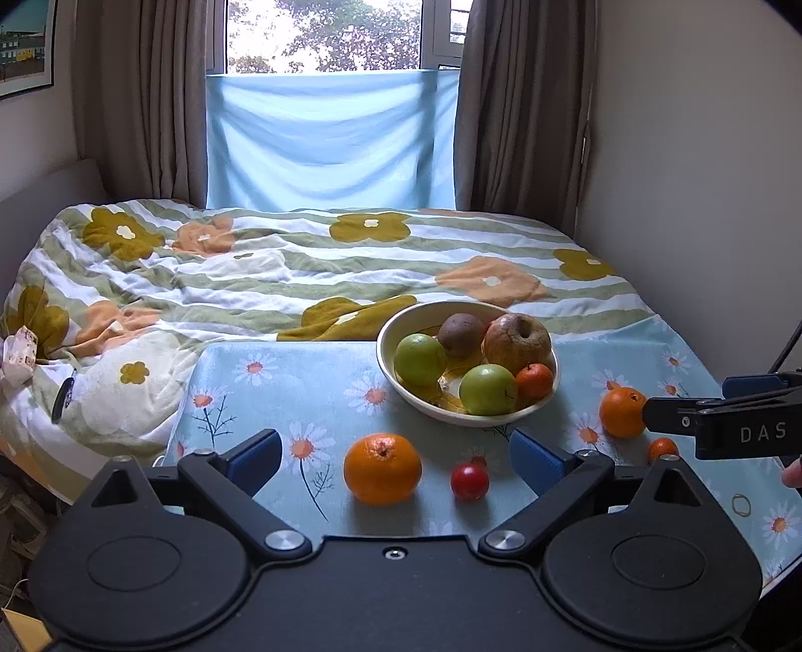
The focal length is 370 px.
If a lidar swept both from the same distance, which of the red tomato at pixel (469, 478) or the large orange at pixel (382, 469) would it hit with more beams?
the large orange
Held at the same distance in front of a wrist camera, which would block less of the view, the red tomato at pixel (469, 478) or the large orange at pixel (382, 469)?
the red tomato
